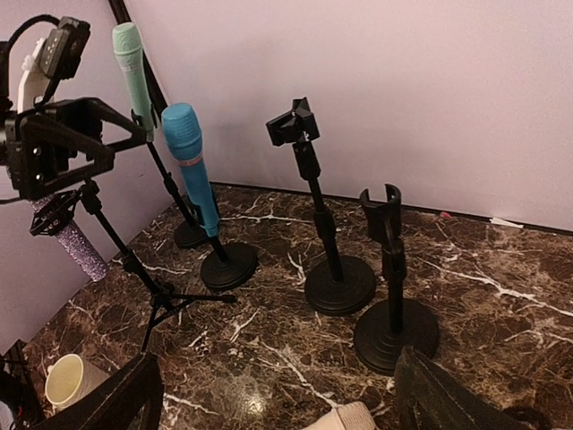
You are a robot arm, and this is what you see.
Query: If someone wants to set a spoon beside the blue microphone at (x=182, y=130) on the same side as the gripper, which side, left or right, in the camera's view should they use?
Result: Right
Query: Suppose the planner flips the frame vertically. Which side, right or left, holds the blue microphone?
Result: Left
